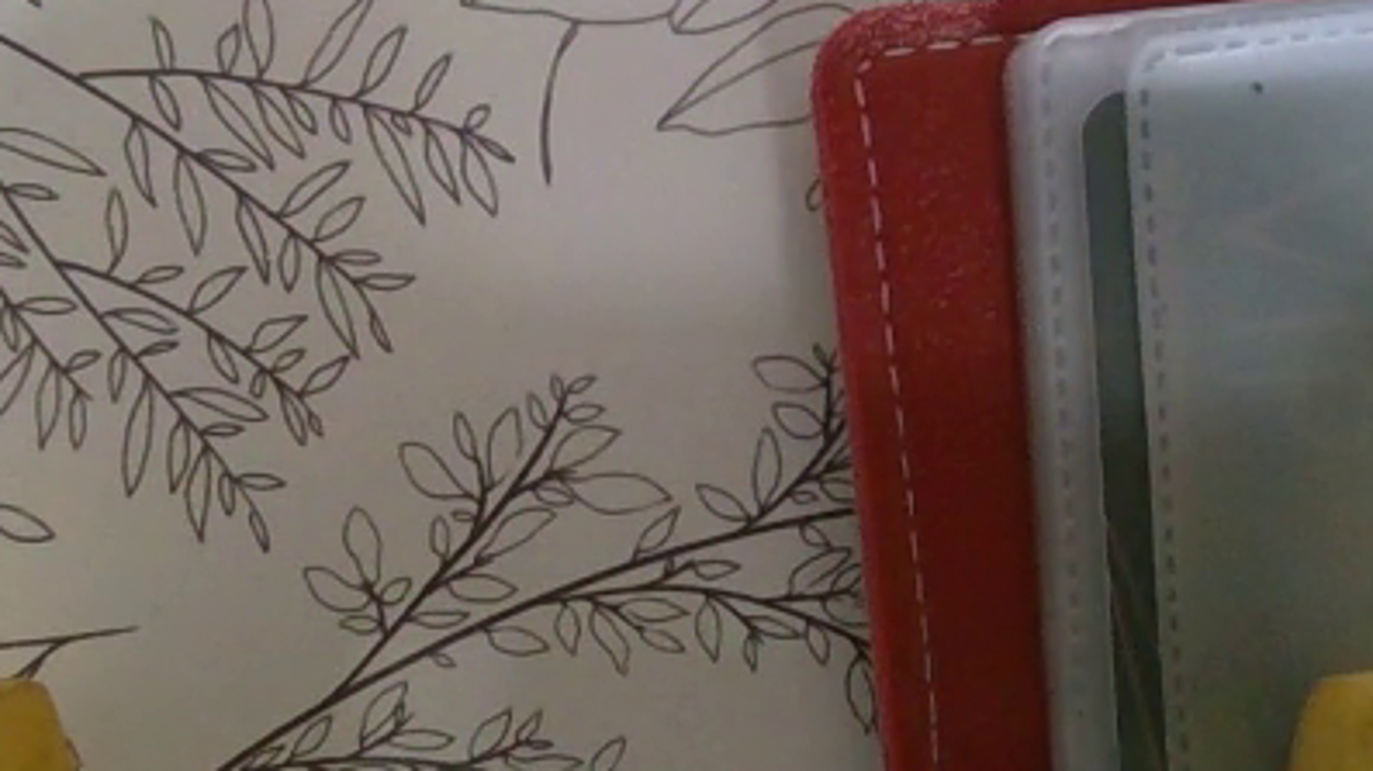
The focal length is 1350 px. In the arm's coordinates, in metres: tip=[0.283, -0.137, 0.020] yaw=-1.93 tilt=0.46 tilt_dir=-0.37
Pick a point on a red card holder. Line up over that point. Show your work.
Red card holder: pixel (914, 153)
Going straight down, the gripper lands at: (731, 692)
Gap right in the picture ≈ 0.013 m
Gap up in the picture ≈ 0.040 m
Picture right, in the arm's axes = (cos(yaw), sin(yaw)) = (cos(-1.93), sin(-1.93)) = (-0.352, -0.936)
Picture up, in the arm's axes = (-sin(yaw), cos(yaw)) = (0.936, -0.352)
Move = gap right × picture right + gap up × picture up = 0.013 × (-0.352, -0.936) + 0.040 × (0.936, -0.352) = (0.033, -0.026) m
New position = tip + move = (0.283, -0.137) + (0.033, -0.026) = (0.316, -0.163) m
Distance to move = √(0.033² + (-0.026)²) = 0.042 m
Lined up to begin with (within 0.02 m)? 0.042 ≥ 0.02, so no
